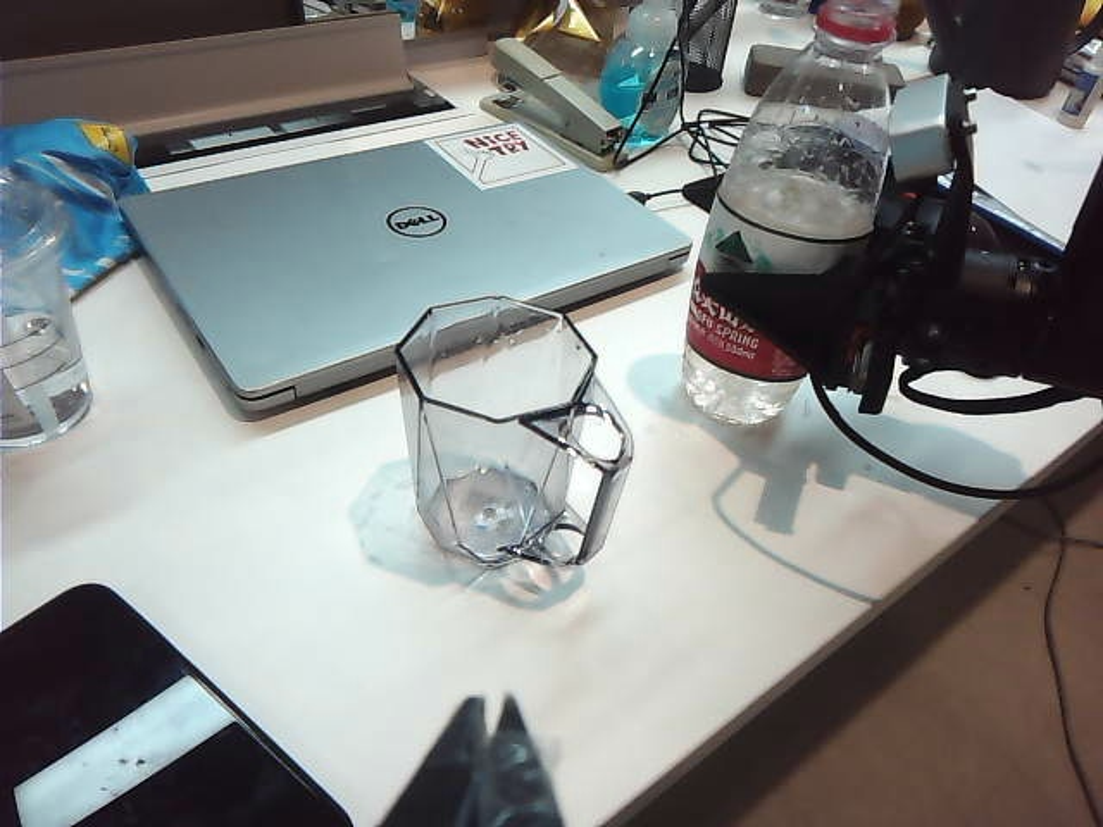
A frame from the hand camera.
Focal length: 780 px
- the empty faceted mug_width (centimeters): 8.9
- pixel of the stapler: (552, 95)
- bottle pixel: (793, 173)
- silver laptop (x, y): (397, 224)
